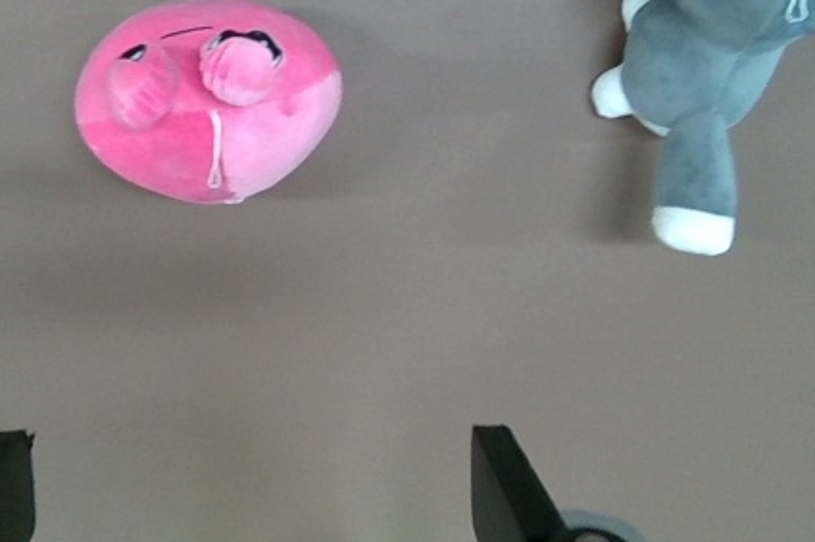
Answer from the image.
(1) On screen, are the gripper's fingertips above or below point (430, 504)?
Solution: above
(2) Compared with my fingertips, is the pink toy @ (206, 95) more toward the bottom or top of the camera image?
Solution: top
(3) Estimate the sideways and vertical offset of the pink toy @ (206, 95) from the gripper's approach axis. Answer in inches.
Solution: left by 1.8 inches / up by 2.8 inches
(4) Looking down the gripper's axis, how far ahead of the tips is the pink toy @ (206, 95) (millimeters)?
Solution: about 316 millimeters
